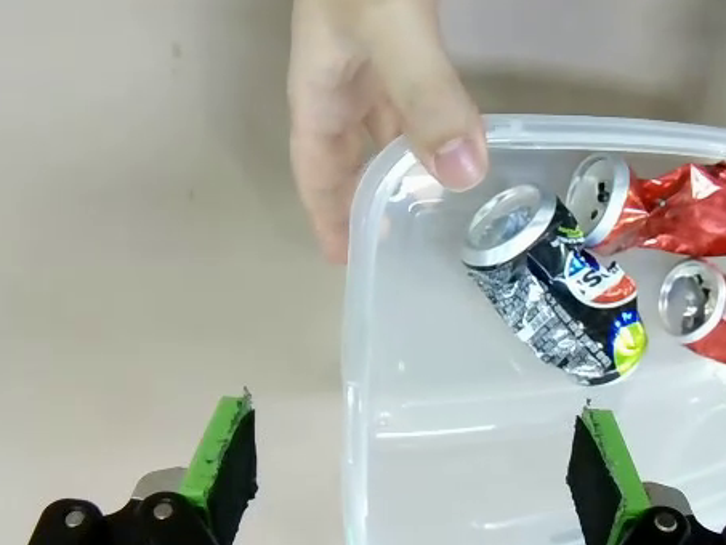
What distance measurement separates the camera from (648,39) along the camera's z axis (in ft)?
1.224

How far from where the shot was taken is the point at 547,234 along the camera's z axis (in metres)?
0.262

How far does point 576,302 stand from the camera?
27.1cm

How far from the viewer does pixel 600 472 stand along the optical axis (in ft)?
0.373

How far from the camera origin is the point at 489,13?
348 mm

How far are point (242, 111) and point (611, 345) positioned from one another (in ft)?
0.825

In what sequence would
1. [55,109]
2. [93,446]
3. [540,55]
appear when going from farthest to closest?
[93,446] > [540,55] > [55,109]

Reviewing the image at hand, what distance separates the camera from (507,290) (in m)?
0.275

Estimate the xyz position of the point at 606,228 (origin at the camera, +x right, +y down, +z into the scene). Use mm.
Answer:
(113, -21, 255)

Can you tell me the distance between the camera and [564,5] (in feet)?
1.163

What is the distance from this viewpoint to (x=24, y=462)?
39.7 cm

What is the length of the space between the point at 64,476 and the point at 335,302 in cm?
26.6

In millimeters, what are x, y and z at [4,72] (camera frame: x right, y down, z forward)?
(-227, -125, 302)

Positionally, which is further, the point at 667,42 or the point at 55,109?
the point at 667,42

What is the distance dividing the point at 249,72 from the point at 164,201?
0.316 ft

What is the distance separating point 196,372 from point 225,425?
0.290 meters

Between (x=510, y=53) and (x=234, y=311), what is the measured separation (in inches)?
10.00

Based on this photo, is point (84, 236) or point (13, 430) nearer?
point (84, 236)

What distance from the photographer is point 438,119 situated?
7.29 inches

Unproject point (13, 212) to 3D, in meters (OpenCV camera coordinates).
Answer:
(-0.230, -0.039, 0.333)

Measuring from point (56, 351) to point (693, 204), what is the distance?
40.9cm

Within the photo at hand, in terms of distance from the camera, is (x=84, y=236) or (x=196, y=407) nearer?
(x=84, y=236)

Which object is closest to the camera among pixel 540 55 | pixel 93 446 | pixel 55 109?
pixel 55 109
